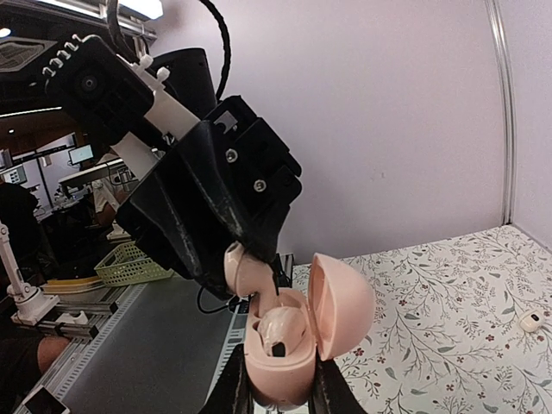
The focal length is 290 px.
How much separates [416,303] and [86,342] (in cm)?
80.3

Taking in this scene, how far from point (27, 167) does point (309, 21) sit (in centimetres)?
397.5

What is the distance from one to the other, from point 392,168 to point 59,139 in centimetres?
450.5

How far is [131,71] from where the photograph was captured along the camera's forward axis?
0.115 metres

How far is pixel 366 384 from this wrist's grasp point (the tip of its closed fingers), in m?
0.410

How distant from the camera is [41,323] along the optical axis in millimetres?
653

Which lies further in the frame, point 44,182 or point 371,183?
point 44,182

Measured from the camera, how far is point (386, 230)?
2.725 feet

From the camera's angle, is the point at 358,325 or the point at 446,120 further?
the point at 446,120

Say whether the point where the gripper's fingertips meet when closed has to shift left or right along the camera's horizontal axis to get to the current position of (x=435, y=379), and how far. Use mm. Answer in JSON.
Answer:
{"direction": "right", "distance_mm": 252}

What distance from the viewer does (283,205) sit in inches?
6.33

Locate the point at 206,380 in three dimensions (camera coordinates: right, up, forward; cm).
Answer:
(-13.0, -32.2, 46.6)

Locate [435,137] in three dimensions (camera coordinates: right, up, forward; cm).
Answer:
(44.5, 19.1, 72.9)

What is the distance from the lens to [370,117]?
28.78 inches

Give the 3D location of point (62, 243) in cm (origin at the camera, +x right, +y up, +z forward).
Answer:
(-272.9, -48.2, 303.8)

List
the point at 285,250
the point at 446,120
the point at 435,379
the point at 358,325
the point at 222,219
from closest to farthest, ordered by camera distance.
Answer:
the point at 358,325, the point at 222,219, the point at 435,379, the point at 446,120, the point at 285,250

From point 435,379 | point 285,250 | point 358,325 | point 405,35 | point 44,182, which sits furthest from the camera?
point 44,182

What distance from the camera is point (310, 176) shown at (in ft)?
2.619

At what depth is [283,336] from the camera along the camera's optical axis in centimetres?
7.0

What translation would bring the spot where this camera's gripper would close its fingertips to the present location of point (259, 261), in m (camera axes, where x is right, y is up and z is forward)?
(-0.007, 0.033, 0.005)

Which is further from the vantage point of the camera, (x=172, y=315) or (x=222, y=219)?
(x=172, y=315)

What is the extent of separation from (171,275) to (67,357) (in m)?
0.417

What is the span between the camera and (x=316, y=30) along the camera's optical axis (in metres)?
0.665

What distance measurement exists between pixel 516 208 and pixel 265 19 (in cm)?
93.3

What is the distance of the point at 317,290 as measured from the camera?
88 mm

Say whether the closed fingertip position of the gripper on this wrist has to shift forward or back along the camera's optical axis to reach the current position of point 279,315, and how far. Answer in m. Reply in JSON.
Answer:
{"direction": "back", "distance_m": 0.017}

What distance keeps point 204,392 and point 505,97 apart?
3.477 ft
